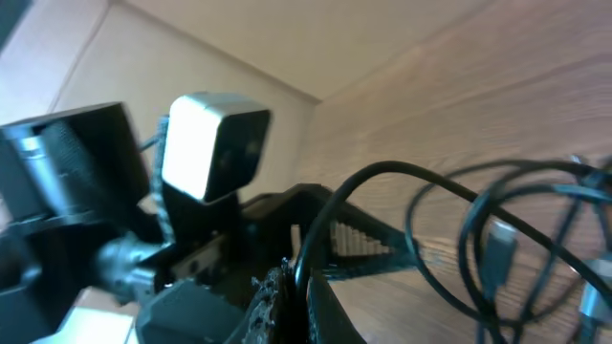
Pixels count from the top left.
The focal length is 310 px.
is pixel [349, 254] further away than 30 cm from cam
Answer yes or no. no
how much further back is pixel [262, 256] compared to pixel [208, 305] around 6.6 cm
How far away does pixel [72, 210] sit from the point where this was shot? around 17.1 cm
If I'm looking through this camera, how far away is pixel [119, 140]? around 17.5 cm
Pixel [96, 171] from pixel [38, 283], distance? around 7.4 cm
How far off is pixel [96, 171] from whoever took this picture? around 16.5 cm
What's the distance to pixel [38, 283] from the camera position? around 17.2 cm
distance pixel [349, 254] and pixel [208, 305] around 11.2 cm
